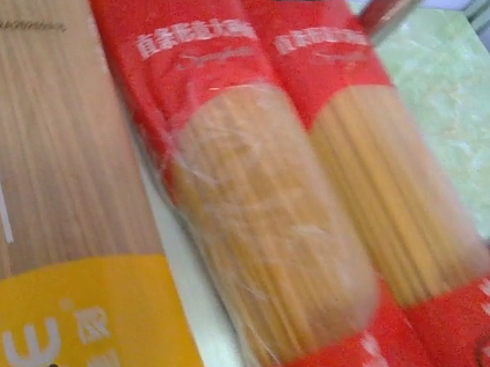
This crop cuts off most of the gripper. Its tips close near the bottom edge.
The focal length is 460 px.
<question>How far forward must the end effector still travel before its fingertips draw even with the long brown spaghetti pack located at (313, 310)? Measure in millimeters. Roughly is fine. Write numbers in words.</question>
<answer>Fifty-eight millimetres</answer>
<question>Figure out whether the long brown spaghetti pack located at (313, 310) lies left or right of the hand.</question>
<answer>Right</answer>
